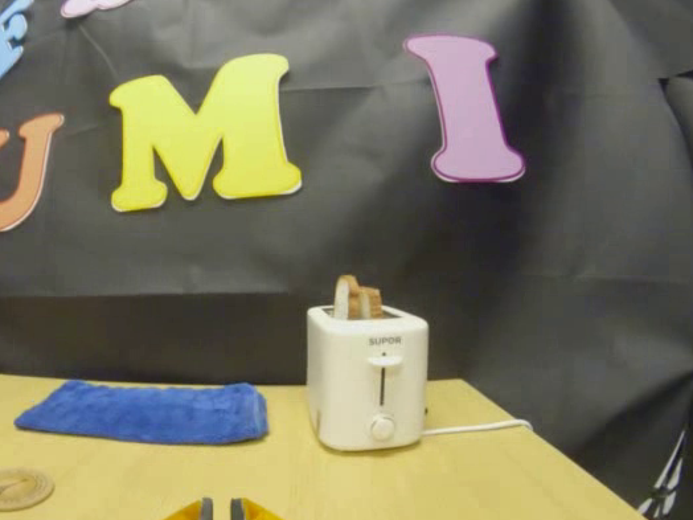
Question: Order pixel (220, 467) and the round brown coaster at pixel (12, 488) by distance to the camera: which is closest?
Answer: The round brown coaster at pixel (12, 488).

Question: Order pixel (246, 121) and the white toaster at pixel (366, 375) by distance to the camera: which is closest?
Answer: The white toaster at pixel (366, 375).

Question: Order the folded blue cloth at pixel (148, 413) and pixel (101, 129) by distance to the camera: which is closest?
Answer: The folded blue cloth at pixel (148, 413).

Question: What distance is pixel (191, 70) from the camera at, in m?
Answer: About 0.706 metres.

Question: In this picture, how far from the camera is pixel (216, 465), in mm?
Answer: About 386 millimetres.

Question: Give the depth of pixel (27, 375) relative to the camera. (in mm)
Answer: About 659 millimetres.

